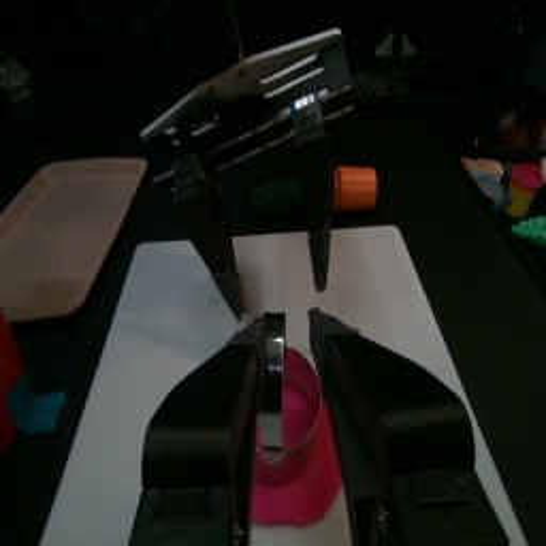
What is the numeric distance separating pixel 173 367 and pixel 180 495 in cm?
18.5

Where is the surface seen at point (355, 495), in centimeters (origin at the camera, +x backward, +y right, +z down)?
(-10.0, 2.5, 5.0)

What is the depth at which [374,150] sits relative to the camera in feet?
1.39

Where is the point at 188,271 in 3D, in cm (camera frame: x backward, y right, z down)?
(-30.6, -7.7, -0.2)

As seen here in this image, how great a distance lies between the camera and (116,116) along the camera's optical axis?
51.6 centimetres

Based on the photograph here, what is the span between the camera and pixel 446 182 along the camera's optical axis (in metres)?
0.38

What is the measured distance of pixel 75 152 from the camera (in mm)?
464

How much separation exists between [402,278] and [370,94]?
0.31m

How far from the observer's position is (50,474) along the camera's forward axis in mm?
205

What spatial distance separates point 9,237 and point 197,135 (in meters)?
0.28

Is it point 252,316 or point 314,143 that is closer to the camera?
point 314,143

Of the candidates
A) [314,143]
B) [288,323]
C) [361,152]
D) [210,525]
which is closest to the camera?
[210,525]

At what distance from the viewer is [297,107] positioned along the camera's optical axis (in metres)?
0.19

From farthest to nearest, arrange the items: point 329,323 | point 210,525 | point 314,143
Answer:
1. point 314,143
2. point 329,323
3. point 210,525

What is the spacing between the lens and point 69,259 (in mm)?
327

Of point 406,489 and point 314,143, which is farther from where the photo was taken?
point 314,143

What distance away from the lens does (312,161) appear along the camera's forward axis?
0.19 m

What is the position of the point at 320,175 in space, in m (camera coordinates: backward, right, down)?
(-0.192, 0.028, -0.042)

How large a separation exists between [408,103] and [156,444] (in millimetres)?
511

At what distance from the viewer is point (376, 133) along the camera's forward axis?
17.80 inches

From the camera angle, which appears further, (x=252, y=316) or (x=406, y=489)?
(x=252, y=316)

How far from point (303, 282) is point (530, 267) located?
19.7 cm

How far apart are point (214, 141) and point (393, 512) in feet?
0.59
